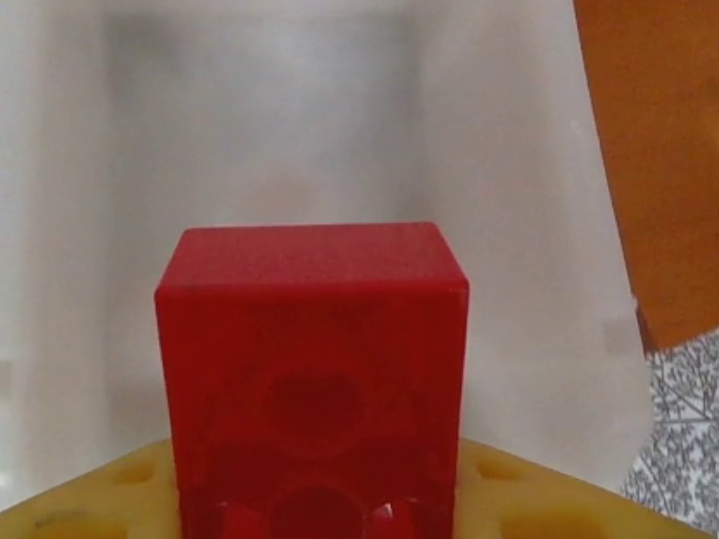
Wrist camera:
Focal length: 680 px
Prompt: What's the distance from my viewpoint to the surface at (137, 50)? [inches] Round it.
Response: Approx. 8 inches

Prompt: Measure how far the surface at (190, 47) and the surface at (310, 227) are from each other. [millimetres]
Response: Approx. 145 millimetres

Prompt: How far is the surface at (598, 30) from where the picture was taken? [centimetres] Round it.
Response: Approx. 21 centimetres

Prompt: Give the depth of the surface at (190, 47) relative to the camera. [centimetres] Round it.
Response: Approx. 20 centimetres

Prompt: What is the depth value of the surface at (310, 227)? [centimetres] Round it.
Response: Approx. 8 centimetres

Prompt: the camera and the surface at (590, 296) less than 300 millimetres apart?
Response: Yes

